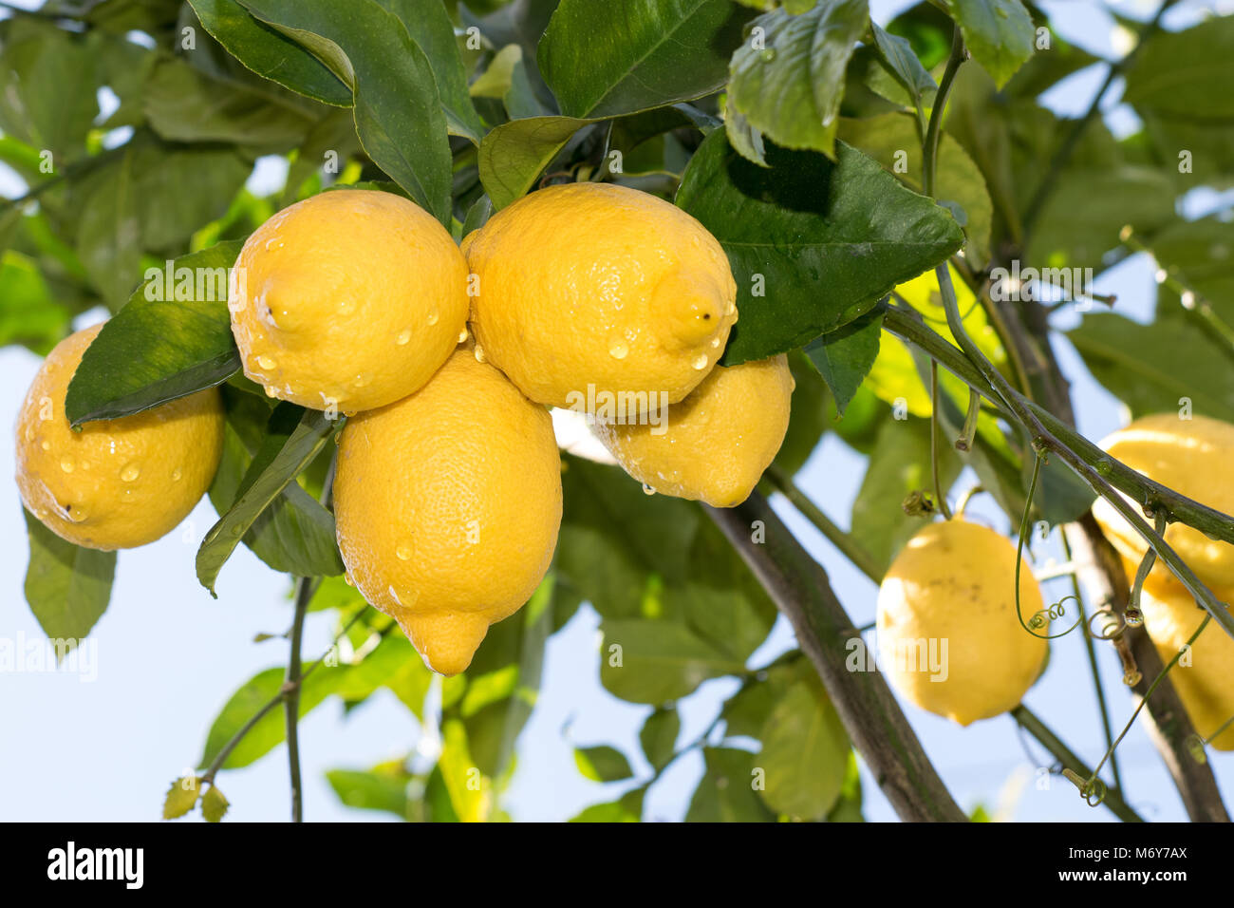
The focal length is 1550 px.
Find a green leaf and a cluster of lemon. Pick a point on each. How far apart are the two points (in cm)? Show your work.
Green leaf: at (810, 238), depth: about 45.6 cm
Cluster of lemon: at (443, 388), depth: about 46.4 cm
Gap across the image: about 11.7 cm
Depth gap = 46.4 - 45.6 = 0.8 cm
Straight-line distance = sqrt(gap across the image^2 + depth gap^2) = sqrt(11.7^2 + 0.8^2) = 11.7 cm
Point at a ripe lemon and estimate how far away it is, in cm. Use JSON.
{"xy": [448, 508], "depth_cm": 45.1}
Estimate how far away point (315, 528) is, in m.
0.53
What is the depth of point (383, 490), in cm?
45.8
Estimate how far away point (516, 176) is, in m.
0.48
